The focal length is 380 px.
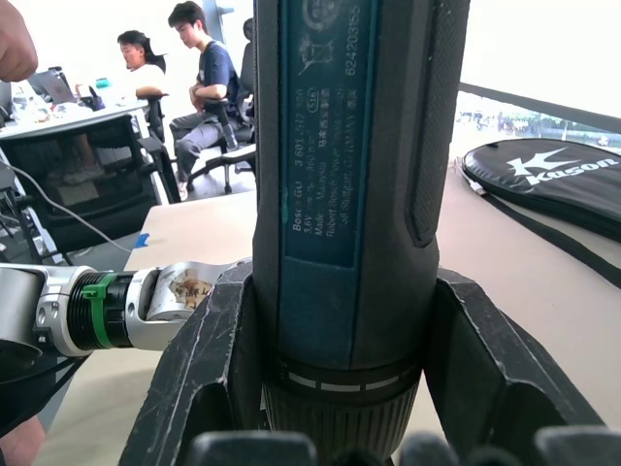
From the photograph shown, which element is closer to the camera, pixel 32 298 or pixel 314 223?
pixel 314 223

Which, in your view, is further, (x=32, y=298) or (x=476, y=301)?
(x=32, y=298)

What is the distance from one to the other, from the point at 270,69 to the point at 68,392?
14.77 inches

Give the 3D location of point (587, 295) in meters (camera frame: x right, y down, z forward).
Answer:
(0.276, 0.071, 0.383)

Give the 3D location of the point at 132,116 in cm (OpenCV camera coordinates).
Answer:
(-64.0, -38.3, 135.2)

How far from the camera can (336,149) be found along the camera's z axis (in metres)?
0.061

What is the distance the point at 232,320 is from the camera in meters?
0.065

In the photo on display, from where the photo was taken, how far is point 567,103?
87.6 cm

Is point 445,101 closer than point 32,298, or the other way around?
point 445,101

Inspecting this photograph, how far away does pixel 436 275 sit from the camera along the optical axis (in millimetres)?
75

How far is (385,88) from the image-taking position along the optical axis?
5.8cm

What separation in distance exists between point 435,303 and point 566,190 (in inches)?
21.98

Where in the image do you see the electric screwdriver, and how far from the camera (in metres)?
(353, 195), 0.062 metres

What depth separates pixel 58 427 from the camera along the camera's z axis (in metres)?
0.301

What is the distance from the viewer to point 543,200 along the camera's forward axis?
1.726 feet

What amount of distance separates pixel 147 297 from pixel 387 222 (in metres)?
0.280

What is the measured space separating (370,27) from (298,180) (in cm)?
2.5

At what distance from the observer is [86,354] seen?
31.8 centimetres
